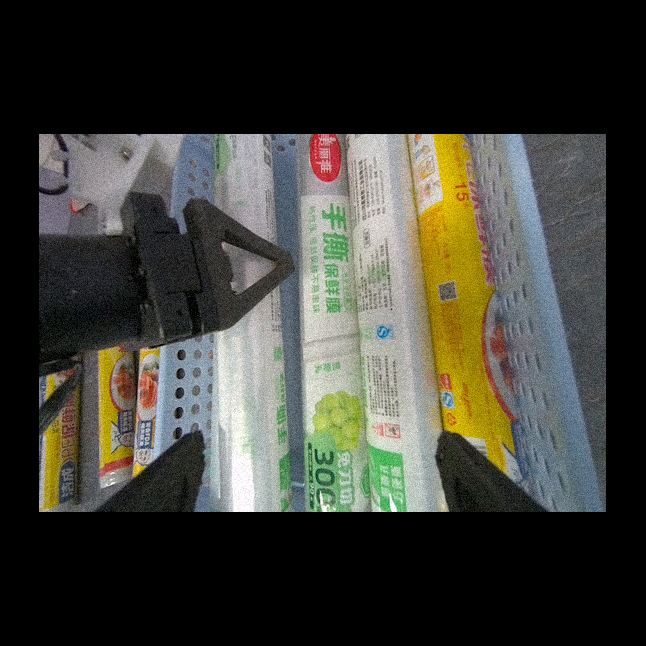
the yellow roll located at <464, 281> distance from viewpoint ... 15.1cm
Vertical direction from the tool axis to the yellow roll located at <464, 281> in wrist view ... up
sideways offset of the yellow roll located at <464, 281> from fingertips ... 8.6cm to the right
